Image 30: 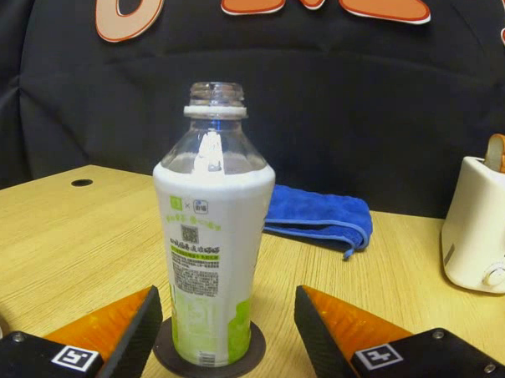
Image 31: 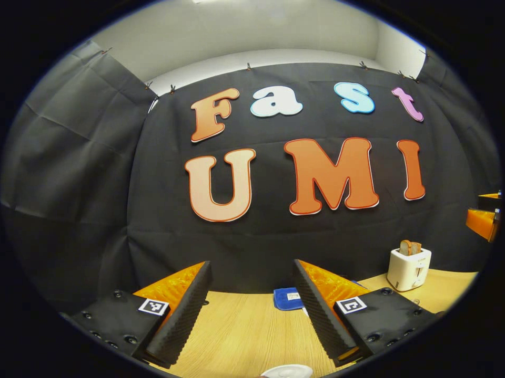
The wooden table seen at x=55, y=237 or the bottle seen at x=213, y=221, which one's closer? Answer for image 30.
bottle
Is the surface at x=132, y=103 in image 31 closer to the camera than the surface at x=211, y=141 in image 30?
No
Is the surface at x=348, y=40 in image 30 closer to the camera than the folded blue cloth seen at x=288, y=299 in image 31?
Yes
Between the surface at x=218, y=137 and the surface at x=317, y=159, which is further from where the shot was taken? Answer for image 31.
surface at x=218, y=137
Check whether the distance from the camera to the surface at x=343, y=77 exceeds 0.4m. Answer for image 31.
Yes
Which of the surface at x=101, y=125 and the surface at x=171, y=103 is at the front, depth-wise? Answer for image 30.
surface at x=171, y=103
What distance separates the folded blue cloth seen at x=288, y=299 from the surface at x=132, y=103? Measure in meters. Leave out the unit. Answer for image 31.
1.327
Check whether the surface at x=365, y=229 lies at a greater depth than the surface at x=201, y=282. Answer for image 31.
Yes
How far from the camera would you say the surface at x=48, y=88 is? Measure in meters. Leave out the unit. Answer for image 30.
0.578
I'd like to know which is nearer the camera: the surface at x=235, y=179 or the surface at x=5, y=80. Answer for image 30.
surface at x=235, y=179
